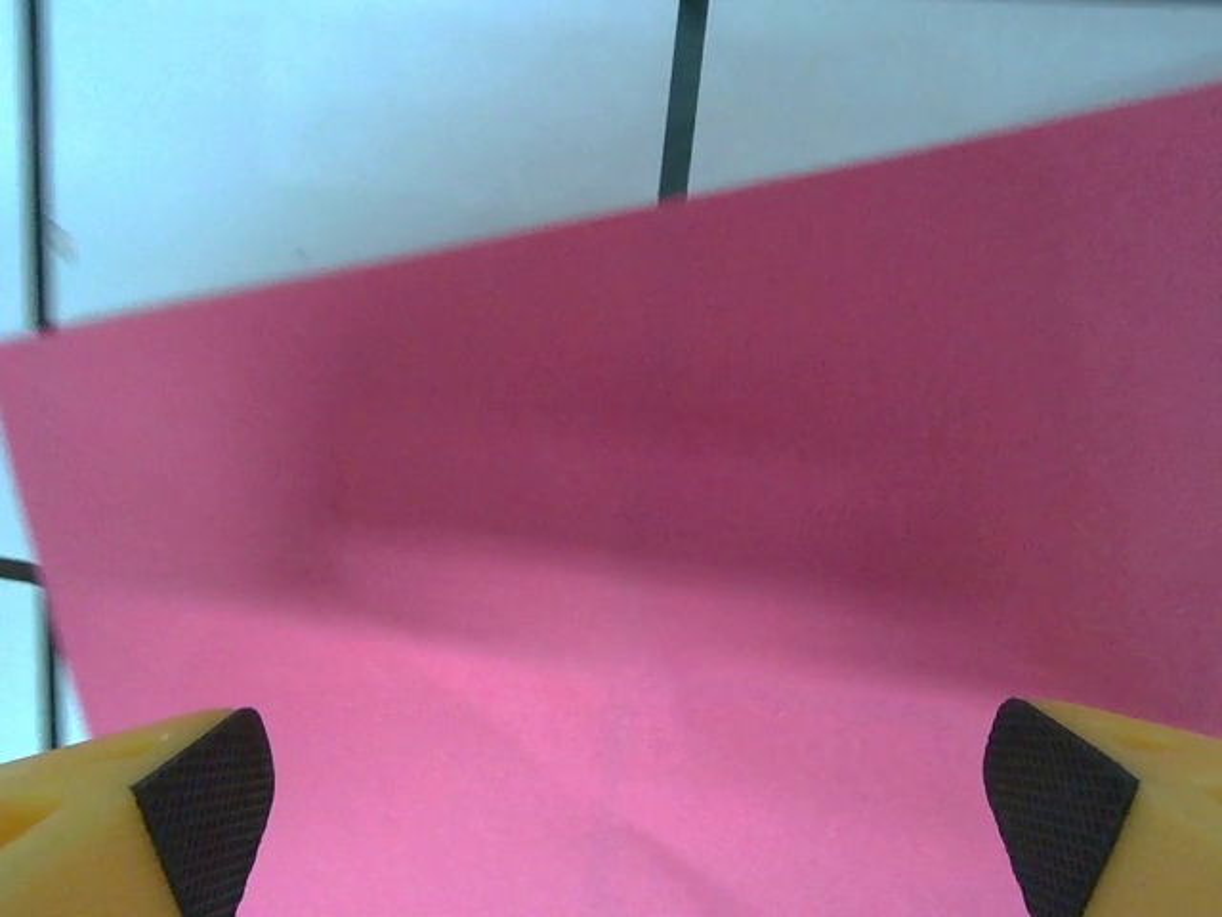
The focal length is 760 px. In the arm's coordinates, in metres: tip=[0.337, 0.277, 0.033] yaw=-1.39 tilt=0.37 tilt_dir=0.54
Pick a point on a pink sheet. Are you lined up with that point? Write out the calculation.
Pink sheet: pixel (625, 554)
Going straight down, the gripper lands at: (646, 673)
Offset right in the picture ≈ -0.003 m
Offset up in the picture ≈ 0.019 m
Picture right, in the arm's axes = (cos(yaw), sin(yaw)) = (cos(-1.39), sin(-1.39)) = (0.180, -0.984)
Picture up, in the arm's axes = (-sin(yaw), cos(yaw)) = (0.984, 0.180)
Move = offset right · picture right + offset up · picture up = -0.003 · (0.180, -0.984) + 0.019 · (0.984, 0.180) = (0.018, 0.006) m
New position = tip + move = (0.337, 0.277) + (0.018, 0.006) = (0.355, 0.283) m
Distance to move = √(0.018² + 0.006²) = 0.019 m
Lined up (within 0.02 m)? 0.019 < 0.02, so yes
